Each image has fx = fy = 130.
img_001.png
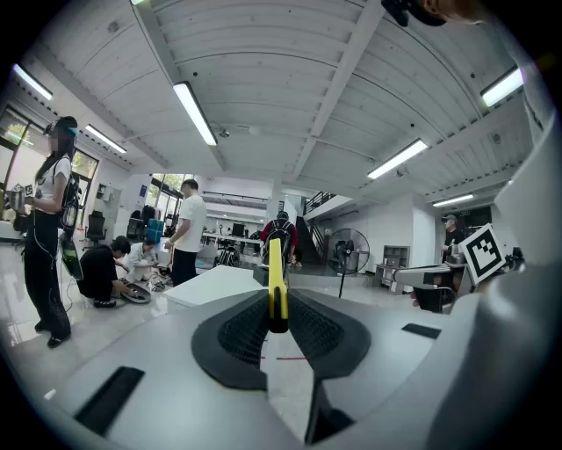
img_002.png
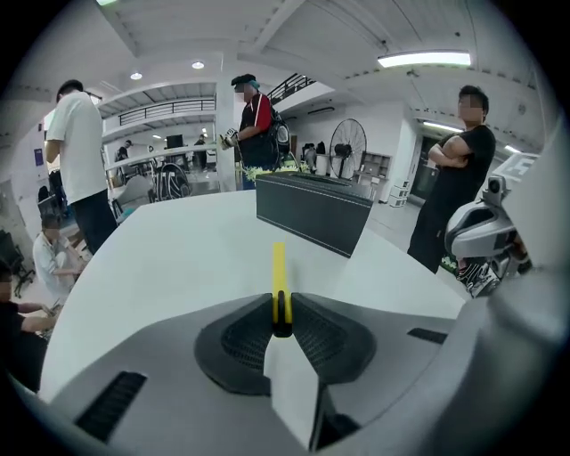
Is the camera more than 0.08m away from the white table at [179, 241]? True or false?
True.
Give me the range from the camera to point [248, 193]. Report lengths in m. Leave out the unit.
0.47
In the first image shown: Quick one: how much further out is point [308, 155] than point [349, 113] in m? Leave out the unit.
0.92
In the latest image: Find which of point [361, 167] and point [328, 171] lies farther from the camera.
point [328, 171]
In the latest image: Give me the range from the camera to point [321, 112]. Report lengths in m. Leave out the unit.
3.71
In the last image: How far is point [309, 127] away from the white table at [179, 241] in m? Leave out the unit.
5.95
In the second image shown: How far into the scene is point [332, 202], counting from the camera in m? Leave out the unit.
0.17
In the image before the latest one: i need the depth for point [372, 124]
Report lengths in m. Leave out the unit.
1.38
